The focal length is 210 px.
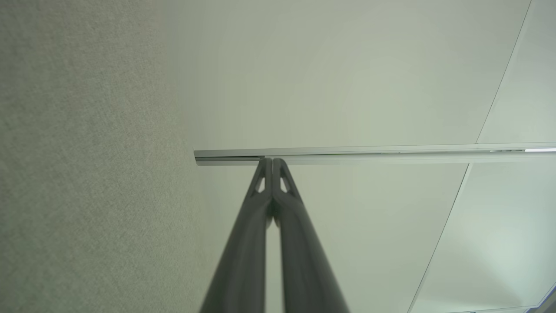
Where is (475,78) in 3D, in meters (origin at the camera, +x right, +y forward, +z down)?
(0.588, 0.606, -0.210)

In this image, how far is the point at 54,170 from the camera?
0.15 m

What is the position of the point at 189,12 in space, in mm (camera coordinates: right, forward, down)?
(-242, 574, -377)

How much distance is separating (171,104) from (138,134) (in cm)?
10.2

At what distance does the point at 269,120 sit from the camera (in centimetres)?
70.6

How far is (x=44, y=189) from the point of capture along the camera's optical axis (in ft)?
0.45

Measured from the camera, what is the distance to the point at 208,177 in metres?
0.76

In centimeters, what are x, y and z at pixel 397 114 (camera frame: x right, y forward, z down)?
(38.1, 66.9, -10.9)

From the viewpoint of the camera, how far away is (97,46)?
188 mm

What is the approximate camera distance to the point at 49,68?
0.14 m

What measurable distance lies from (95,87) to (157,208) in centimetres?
15.8

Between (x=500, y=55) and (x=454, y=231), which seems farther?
(x=454, y=231)

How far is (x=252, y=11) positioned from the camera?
0.58 metres

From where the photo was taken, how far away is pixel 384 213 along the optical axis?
79.8 cm

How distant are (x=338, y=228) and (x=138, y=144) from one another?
78.4 cm

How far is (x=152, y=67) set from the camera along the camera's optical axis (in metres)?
0.28

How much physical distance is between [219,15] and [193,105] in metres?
0.27

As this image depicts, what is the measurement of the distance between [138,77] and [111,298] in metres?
0.23

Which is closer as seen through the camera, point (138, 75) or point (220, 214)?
point (138, 75)

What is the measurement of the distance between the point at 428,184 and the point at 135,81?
884 millimetres

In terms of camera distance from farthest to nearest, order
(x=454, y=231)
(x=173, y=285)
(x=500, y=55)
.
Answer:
(x=454, y=231) > (x=500, y=55) > (x=173, y=285)

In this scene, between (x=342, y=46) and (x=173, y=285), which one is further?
(x=342, y=46)

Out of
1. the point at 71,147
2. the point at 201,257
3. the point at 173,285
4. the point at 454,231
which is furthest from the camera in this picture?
the point at 454,231
